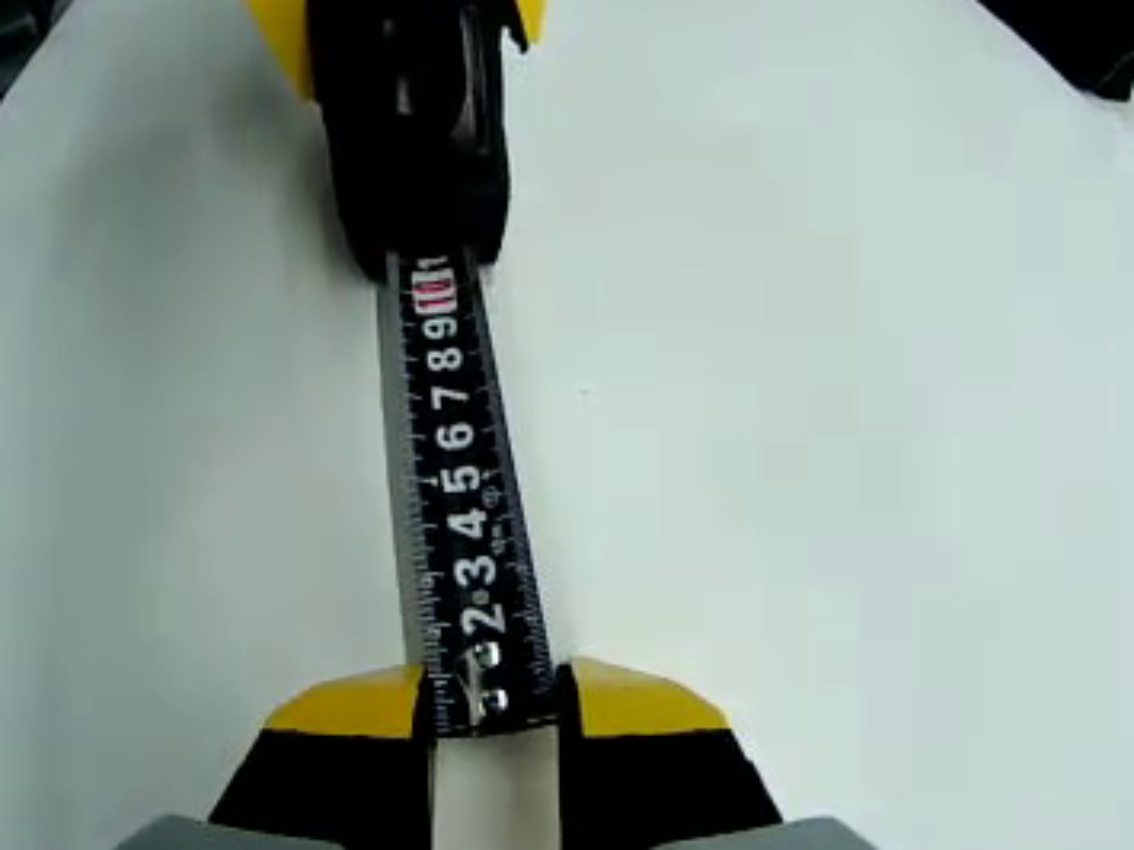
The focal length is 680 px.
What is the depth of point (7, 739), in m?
0.112
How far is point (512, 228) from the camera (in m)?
0.193
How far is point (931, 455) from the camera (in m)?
0.147
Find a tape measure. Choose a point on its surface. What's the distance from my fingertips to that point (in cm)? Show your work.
Where the fingertips would meet: pixel (497, 661), depth ≈ 12.5 cm
Tape measure: pixel (467, 557), depth ≈ 13.2 cm
Forward = object depth − fingertip depth = 13.2 − 12.5 = 0.7 cm
Right of the fingertips ≈ -0.6 cm
Down from the fingertips ≈ -2.0 cm
Distance = √(forward² + right² + down²) = √(0.7² + (-0.6)² + (-2.0)²) = 2.2 cm
